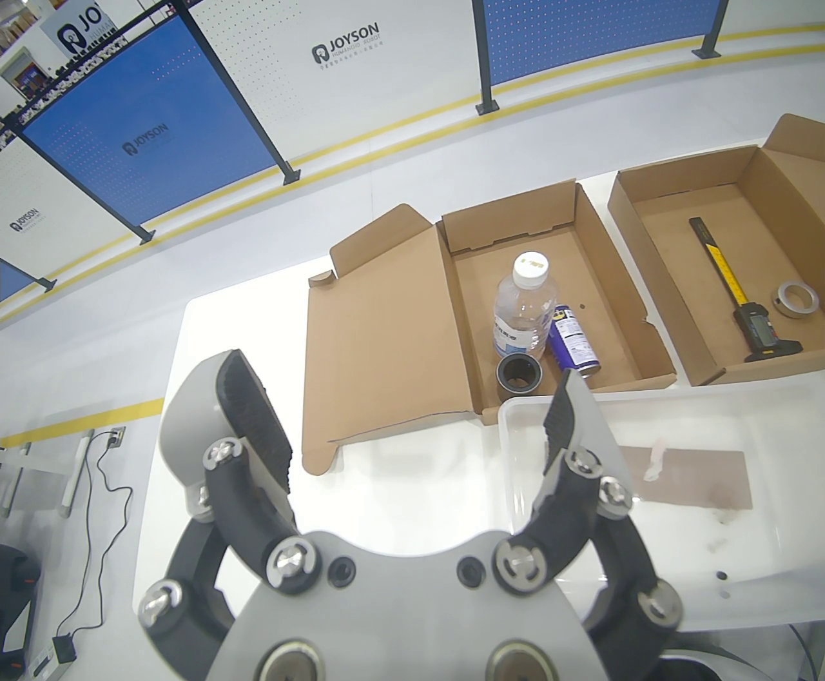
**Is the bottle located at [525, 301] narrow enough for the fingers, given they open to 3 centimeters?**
Nope

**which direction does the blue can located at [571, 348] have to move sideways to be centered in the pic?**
Left

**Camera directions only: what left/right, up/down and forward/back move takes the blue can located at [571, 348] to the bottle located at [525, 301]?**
Left by 8.5 centimeters, up by 4.4 centimeters and back by 7.5 centimeters

